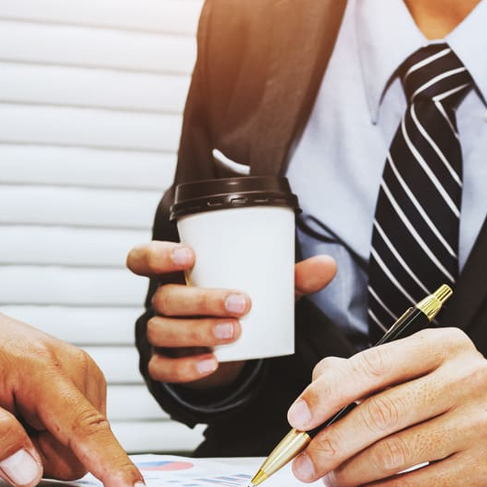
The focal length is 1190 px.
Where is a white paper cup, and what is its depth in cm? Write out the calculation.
Pixel: (244, 254)
Edge pixels: (222, 179), (273, 357)
Size in pixels = √((273 − 222)² + (357 − 179)²) = 185 px
True size ≈ 9.8 cm
Distance from the camera = focal length × true size / size in pixels = 1190 × 9.8 / 185 = 63.0 cm
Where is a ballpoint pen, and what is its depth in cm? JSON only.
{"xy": [392, 334], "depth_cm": 61.1}
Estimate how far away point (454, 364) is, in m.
0.554
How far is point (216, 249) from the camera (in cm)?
62.8
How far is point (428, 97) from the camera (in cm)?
79.2
